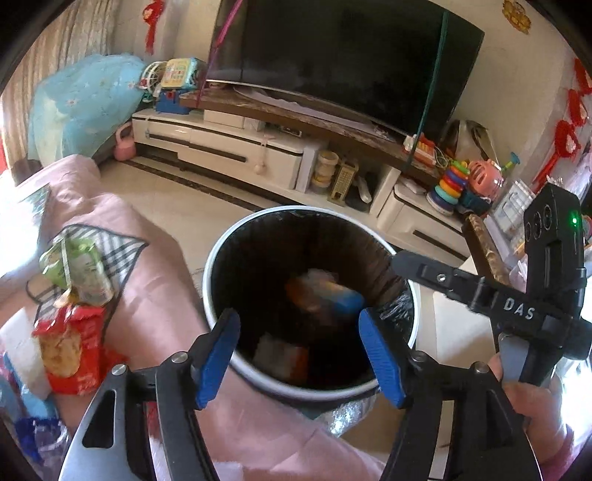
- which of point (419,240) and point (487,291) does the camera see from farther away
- point (419,240)
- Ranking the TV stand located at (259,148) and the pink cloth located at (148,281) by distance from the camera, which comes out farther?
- the TV stand
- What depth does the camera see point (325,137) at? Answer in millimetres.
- 774 mm
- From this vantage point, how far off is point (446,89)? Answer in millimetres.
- 571 mm
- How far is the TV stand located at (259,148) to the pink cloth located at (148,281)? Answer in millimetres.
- 836 mm
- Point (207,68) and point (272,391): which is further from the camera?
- point (207,68)
